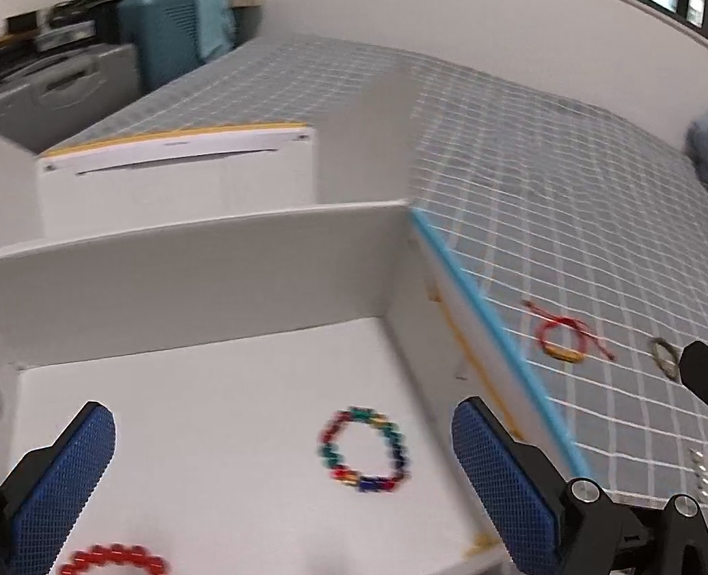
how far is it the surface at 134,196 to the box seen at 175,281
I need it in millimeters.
224 mm
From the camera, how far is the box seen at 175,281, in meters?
0.272 m
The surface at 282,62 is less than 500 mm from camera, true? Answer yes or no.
no
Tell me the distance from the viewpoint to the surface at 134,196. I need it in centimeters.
42.7 cm
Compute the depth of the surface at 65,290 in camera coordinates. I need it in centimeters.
23.9 cm
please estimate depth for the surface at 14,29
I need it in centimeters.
55.7 cm
